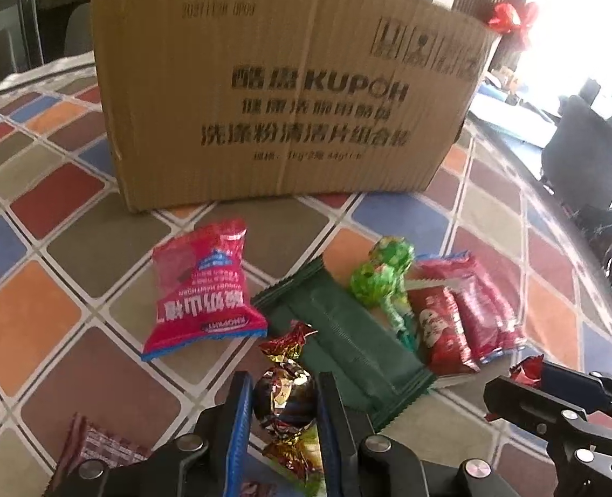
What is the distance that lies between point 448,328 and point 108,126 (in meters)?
0.20

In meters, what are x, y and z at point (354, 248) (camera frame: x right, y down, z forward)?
(0.031, 0.000, 0.209)

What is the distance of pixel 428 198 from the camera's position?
0.27m

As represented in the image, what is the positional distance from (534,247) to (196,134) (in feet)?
0.97

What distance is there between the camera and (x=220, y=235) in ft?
0.54

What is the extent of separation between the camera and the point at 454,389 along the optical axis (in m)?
0.16

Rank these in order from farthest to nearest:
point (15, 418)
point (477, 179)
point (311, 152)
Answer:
point (477, 179), point (311, 152), point (15, 418)

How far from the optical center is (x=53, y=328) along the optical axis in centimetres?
13.6

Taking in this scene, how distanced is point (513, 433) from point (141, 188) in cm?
26.4

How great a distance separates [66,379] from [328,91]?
201 mm

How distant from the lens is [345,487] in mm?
59

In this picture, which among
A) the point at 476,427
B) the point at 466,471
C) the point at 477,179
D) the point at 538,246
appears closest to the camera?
the point at 466,471

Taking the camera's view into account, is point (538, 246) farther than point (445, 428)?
Yes

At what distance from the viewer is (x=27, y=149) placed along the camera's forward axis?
235 mm

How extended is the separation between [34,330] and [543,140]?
11.601ft

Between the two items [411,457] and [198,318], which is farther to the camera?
[198,318]

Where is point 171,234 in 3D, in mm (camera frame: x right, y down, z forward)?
(-81, -10, 191)

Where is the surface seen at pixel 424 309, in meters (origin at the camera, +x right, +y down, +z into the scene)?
(0.065, 0.031, 0.170)

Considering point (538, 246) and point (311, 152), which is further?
point (538, 246)

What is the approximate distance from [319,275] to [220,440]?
11.2 cm

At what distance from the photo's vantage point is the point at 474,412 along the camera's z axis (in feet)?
0.49

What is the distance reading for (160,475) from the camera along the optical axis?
0.177 feet

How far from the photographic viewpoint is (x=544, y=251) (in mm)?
265
